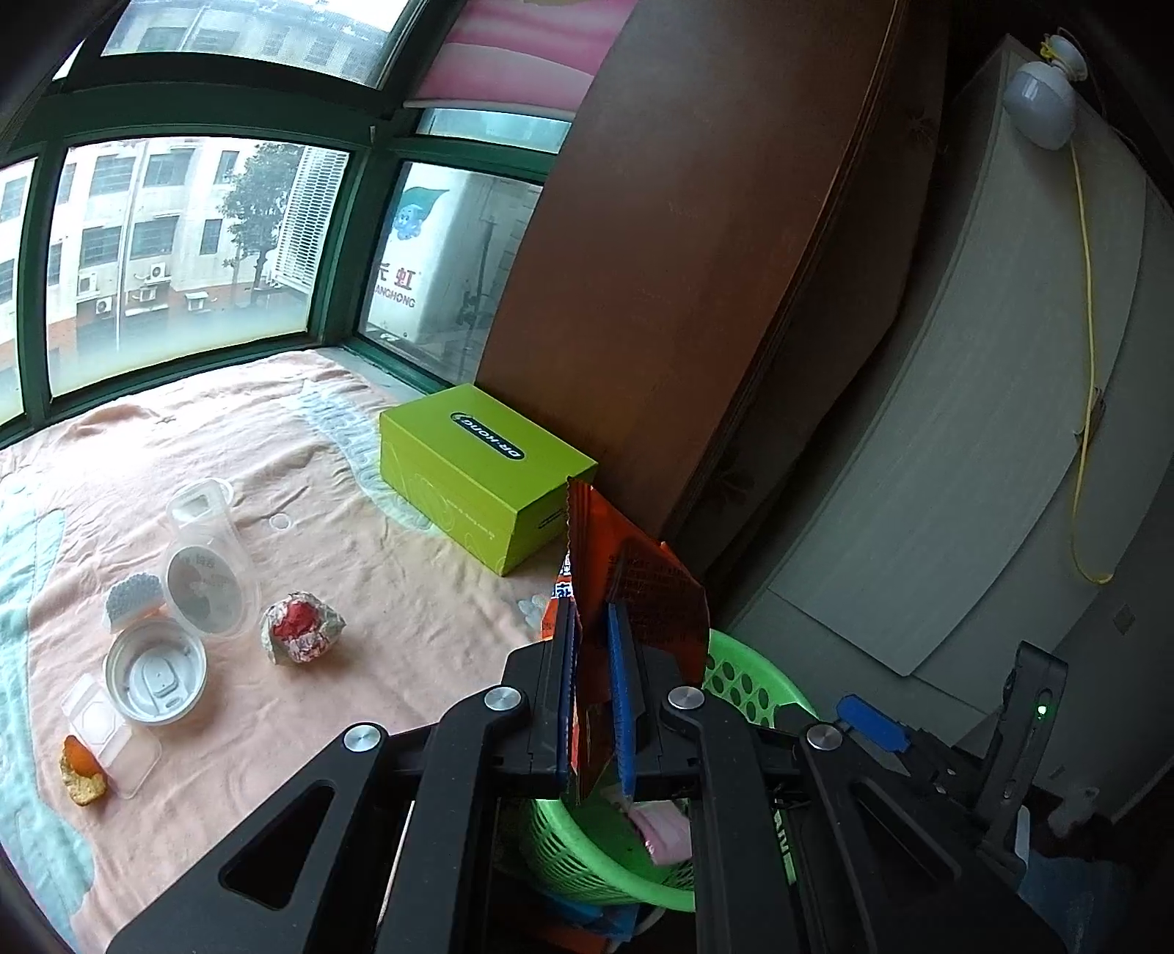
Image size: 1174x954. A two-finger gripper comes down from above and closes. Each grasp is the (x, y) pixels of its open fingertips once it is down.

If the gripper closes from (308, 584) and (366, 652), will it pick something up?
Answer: No

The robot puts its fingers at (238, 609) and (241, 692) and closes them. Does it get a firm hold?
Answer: No

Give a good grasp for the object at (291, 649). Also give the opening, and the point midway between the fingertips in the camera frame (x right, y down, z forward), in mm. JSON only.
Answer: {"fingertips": [[258, 616], [346, 652]], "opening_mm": 80, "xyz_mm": [-214, 100, 278]}

